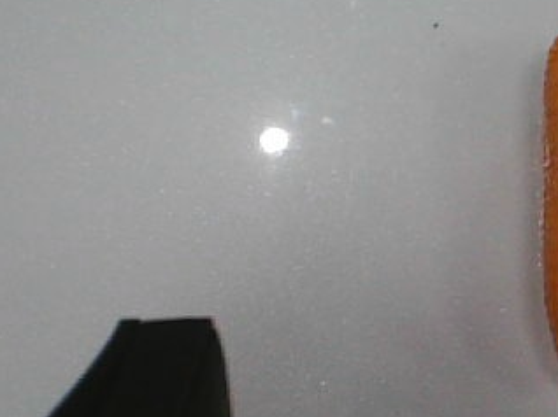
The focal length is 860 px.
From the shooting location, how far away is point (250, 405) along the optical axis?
297 mm

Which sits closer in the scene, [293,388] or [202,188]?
[293,388]

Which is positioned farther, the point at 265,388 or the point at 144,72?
the point at 144,72

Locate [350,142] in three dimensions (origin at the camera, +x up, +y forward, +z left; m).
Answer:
(0.025, 0.334, -0.027)

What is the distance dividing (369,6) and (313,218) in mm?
101

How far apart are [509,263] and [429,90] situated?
8.0 centimetres

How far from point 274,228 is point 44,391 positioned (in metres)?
0.10

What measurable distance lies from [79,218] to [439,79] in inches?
5.87

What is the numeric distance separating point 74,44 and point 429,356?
0.20 metres

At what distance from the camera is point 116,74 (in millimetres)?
368

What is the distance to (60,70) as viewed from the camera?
37.4 cm

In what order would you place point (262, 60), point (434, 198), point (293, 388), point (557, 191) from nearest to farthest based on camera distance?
point (557, 191)
point (293, 388)
point (434, 198)
point (262, 60)

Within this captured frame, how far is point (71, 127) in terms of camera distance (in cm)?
36.0

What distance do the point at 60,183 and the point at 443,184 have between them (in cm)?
14.8

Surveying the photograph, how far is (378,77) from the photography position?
1.130 ft

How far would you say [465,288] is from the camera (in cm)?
30.0

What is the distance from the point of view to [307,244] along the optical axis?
0.32 metres

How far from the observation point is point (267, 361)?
11.89 inches

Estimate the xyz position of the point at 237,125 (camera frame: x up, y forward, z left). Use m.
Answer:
(0.033, 0.347, 0.016)

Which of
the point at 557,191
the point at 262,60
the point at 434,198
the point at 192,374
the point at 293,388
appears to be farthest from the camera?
the point at 262,60

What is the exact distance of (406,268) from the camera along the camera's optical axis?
1.007 ft

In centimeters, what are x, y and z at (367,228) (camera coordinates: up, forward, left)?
(-0.7, 31.7, -3.2)

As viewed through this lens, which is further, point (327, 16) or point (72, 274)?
point (327, 16)
